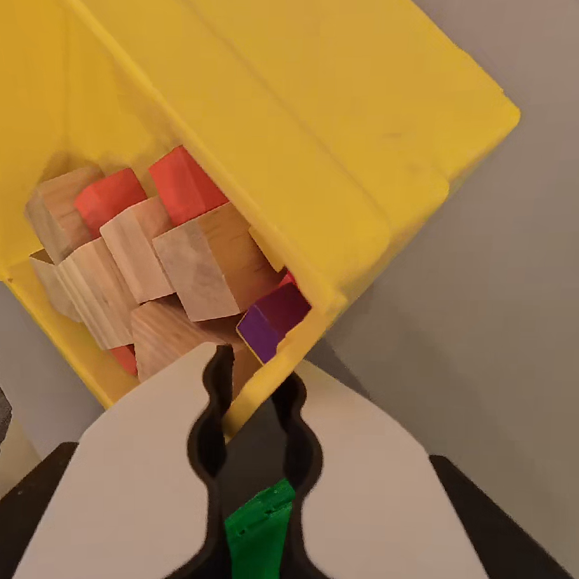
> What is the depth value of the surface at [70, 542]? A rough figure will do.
Depth: 7 cm.
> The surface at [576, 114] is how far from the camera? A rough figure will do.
31 cm, roughly.
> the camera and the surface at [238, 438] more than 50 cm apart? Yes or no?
no
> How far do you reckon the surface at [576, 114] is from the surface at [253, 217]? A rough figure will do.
Just about 27 cm.
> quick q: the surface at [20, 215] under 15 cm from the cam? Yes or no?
no
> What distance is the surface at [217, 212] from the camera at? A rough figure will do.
Somewhere near 20 cm.
